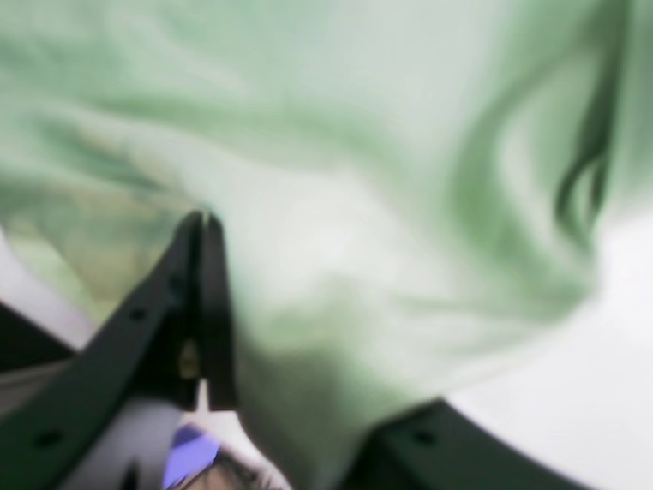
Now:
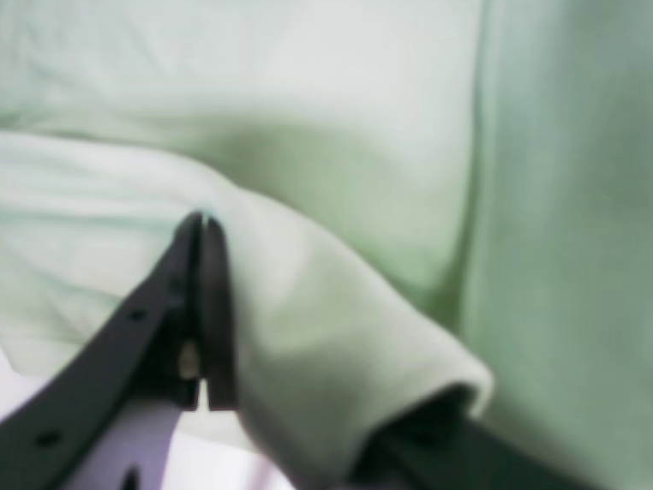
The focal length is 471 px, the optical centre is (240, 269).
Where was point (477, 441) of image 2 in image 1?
on the gripper
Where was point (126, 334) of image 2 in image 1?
on the gripper
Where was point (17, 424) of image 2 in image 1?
on the gripper
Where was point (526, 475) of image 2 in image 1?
on the gripper
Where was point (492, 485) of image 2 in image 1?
on the gripper
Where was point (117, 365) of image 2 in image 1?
on the gripper
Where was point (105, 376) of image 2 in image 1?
on the gripper
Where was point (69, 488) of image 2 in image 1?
on the gripper
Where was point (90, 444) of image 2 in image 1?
on the gripper
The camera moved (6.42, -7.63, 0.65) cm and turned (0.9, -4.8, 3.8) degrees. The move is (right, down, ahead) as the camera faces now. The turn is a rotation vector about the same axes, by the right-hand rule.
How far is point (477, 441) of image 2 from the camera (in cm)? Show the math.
In image 1: it moves with the camera, so can't triangulate
Depth ≈ 5.9 cm
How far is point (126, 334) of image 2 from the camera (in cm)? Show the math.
In image 1: it moves with the camera, so can't triangulate
Depth ≈ 7.9 cm
